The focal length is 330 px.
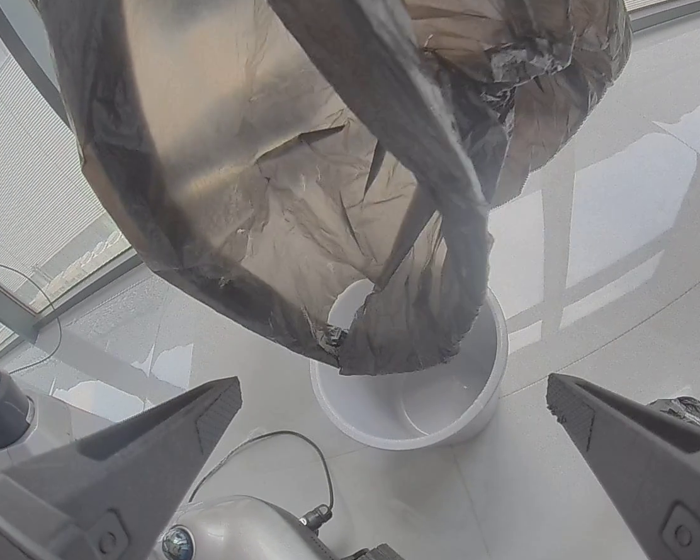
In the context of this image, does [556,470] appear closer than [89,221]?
Yes

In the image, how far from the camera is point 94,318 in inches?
50.26

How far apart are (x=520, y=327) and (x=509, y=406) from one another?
13.9cm

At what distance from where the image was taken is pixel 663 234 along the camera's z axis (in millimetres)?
453

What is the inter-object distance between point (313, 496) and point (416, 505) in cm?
18.3

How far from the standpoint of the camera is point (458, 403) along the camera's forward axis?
20.12 inches

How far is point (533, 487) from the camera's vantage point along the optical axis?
0.40 m

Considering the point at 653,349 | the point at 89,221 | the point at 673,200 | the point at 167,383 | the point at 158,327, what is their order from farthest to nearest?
the point at 89,221 → the point at 158,327 → the point at 167,383 → the point at 673,200 → the point at 653,349

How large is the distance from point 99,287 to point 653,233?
2.03m

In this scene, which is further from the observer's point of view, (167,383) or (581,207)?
(167,383)

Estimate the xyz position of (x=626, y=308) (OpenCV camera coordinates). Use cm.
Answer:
(46.6, 6.8, 44.4)

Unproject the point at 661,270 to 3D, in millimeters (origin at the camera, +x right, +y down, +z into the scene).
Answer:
(556, 8, 432)

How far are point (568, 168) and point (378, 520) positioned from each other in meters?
0.82

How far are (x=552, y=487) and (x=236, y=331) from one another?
0.76 metres

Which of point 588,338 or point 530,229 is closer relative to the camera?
point 588,338

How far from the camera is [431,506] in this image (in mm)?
454

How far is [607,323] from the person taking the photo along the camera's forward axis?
1.480 ft

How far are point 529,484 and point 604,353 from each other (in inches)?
9.25

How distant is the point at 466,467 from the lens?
0.46m

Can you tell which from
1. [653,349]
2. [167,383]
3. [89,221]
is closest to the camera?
[653,349]

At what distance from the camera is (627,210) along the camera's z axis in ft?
1.69

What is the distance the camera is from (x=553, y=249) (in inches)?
22.32

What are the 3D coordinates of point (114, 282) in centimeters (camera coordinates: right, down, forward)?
(-110.0, 4.8, 137.1)
